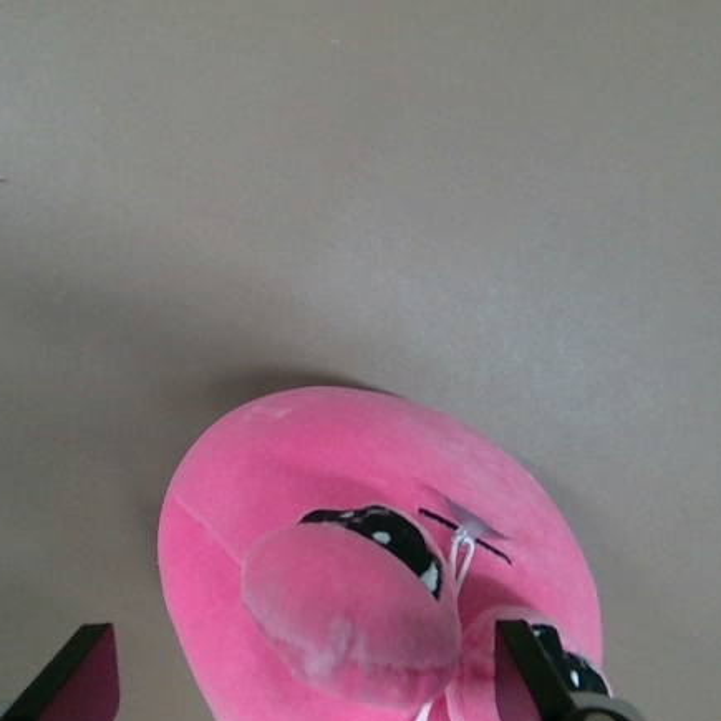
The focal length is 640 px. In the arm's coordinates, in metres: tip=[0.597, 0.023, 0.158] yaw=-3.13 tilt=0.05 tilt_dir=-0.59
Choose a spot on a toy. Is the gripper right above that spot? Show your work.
Toy: at (350, 537)
Going straight down, the gripper lands at: (306, 633)
Error right in the image ~ 0.011 m
Error up in the image ~ 0.024 m
Image right, in the arm's axes = (cos(yaw), sin(yaw)) = (cos(-3.13), sin(-3.13)) = (-1.000, -0.012)
Image up, in the arm's axes = (-sin(yaw), cos(yaw)) = (0.012, -1.000)
Move = error right * image right + error up * image up = 0.011 * (-1.000, -0.012) + 0.024 * (0.012, -1.000) = (-0.011, -0.024) m
Goal = tip + move = (0.597, 0.023) + (-0.011, -0.024) = (0.586, -0.001) m
Distance to move = sqrt((-0.011)**2 + (-0.024)**2) = 0.026 m
Lined up (within 0.02 m)? 0.026 >= 0.02, so no
